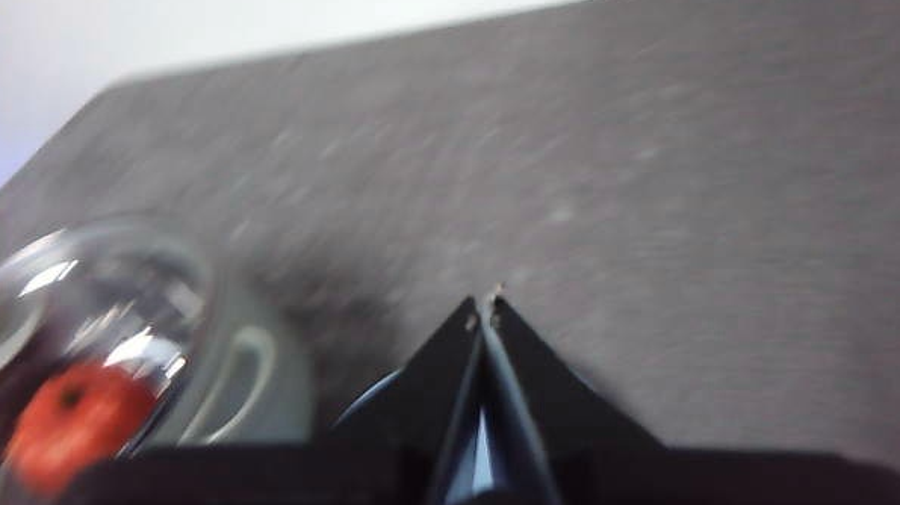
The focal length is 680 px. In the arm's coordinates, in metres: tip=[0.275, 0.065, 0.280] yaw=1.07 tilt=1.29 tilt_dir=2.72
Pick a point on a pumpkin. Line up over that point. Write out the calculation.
Pumpkin: at (77, 425)
Going straight down, the gripper lands: below the image
Offset right in the image ≈ -0.281 m
Offset up in the image ≈ 0.129 m
Image right, in the arm's axes = (cos(yaw), sin(yaw)) = (cos(1.07), sin(1.07)) = (0.480, 0.877)
Image up, in the arm's axes = (-sin(yaw), cos(yaw)) = (-0.877, 0.480)
Move = offset right × image right + offset up × image up = -0.281 × (0.480, 0.877) + 0.129 × (-0.877, 0.480) = (-0.248, -0.185) m
Goal = tip + move = (0.275, 0.065) + (-0.248, -0.185) = (0.027, -0.120) m
Distance to move = √((-0.248)² + (-0.185)²) = 0.309 m
Lined up to begin with (within 0.02 m)? 0.309 ≥ 0.02, so no
